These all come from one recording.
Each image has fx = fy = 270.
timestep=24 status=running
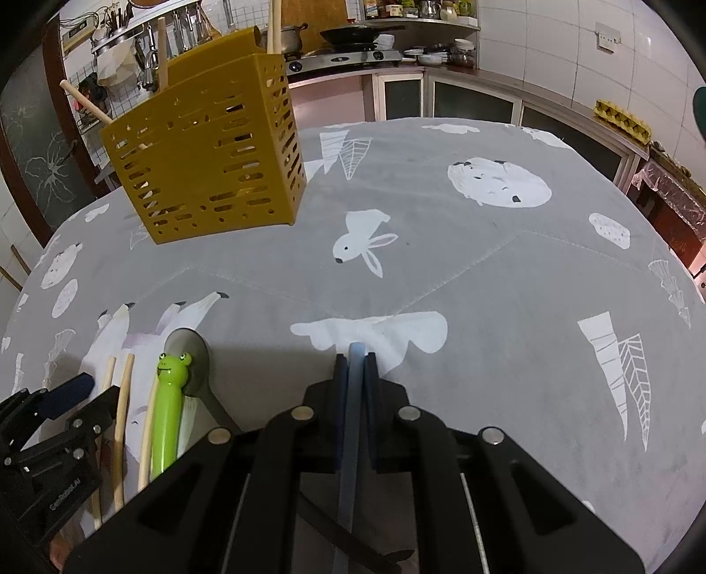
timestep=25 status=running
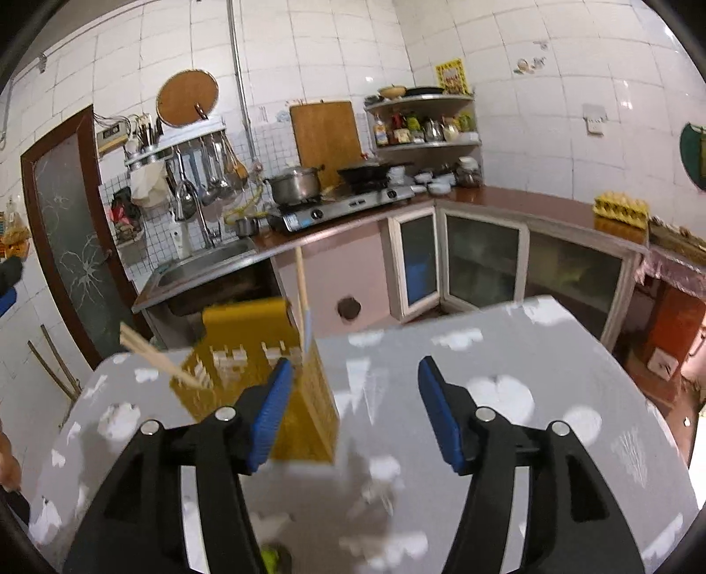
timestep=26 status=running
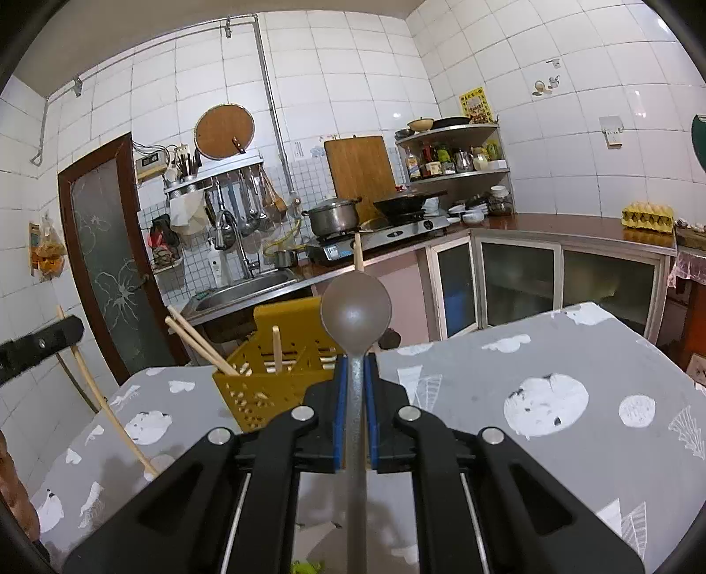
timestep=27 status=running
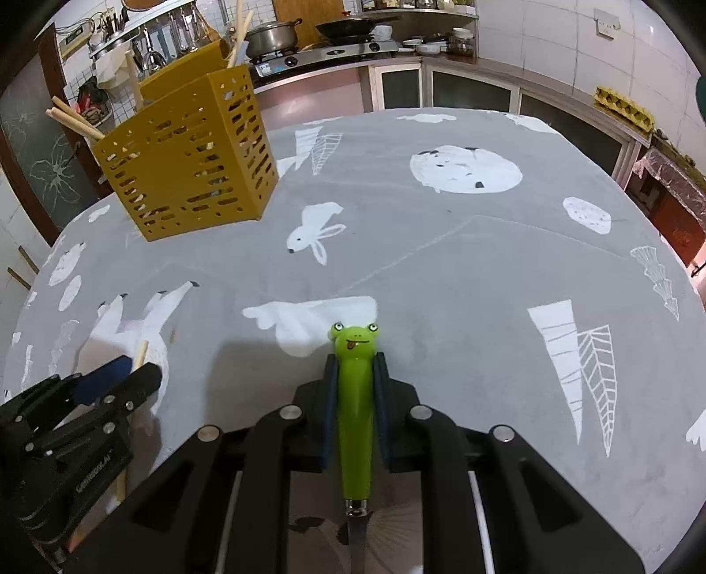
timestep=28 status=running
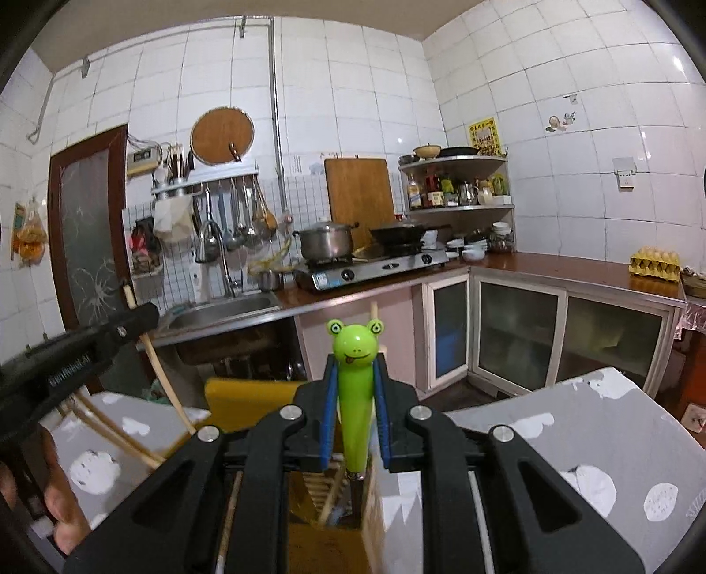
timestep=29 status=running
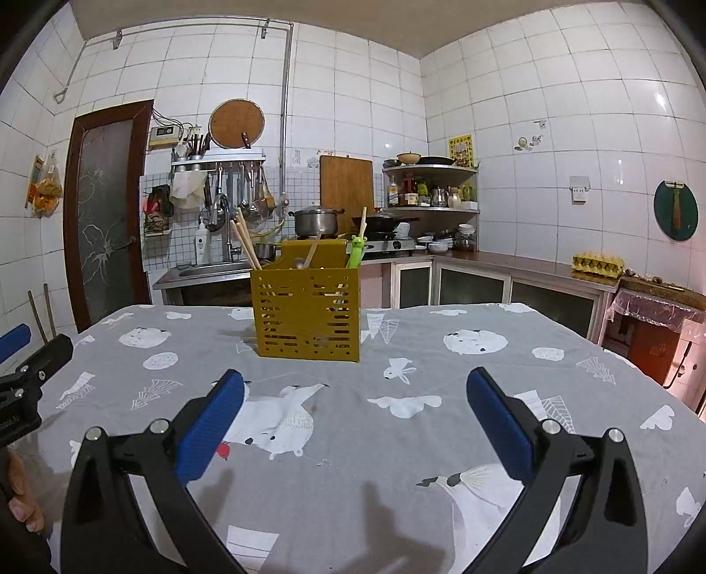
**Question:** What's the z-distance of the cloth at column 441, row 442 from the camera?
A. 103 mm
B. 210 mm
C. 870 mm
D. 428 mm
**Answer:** B

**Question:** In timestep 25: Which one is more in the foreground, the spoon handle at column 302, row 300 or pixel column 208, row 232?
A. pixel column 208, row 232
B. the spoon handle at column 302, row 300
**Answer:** B

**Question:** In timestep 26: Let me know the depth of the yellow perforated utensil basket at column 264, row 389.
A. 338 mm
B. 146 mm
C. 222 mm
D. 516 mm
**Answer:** C

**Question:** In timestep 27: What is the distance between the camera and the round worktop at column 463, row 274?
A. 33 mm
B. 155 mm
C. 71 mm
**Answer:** B

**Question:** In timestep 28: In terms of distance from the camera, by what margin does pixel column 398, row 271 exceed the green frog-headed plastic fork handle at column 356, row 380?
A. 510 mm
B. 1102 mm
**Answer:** B

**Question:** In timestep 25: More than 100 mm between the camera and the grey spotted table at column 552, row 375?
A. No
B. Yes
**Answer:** B

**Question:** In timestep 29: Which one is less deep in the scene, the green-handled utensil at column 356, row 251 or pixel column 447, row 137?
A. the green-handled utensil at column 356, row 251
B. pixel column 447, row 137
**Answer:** A

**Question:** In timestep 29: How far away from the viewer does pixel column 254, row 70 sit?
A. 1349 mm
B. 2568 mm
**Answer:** A

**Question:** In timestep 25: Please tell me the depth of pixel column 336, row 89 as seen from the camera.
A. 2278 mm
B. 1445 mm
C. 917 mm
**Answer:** B

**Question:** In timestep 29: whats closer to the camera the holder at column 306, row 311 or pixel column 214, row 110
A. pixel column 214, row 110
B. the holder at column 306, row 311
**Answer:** B

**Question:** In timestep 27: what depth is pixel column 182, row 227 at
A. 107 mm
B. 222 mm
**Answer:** B

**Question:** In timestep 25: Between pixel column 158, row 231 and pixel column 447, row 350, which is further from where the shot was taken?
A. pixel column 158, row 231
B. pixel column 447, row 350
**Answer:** A

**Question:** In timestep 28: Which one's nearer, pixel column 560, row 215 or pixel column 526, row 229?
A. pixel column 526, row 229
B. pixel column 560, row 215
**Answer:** B

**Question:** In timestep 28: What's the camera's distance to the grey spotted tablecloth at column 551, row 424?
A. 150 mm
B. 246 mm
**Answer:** B

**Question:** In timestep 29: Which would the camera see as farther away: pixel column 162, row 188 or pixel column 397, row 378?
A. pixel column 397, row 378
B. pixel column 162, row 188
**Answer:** B

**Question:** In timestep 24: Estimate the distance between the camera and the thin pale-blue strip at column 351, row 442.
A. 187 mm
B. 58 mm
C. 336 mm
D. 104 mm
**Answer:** D

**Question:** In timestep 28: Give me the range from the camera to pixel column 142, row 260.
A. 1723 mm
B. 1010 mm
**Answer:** B

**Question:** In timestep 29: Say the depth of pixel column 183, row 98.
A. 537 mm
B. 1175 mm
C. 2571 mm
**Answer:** B

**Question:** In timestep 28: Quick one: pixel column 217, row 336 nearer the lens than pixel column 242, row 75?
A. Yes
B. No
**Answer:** A

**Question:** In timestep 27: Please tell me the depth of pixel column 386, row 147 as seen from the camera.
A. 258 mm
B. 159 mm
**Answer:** A

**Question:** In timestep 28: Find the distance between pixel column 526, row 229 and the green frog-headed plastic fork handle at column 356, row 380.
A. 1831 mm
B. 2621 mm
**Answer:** A

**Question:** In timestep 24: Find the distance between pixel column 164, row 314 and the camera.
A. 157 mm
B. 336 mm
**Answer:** A

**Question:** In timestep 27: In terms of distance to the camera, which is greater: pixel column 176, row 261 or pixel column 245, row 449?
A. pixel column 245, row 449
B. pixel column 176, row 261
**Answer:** B

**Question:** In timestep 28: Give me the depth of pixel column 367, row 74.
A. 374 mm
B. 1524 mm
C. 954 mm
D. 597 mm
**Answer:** B

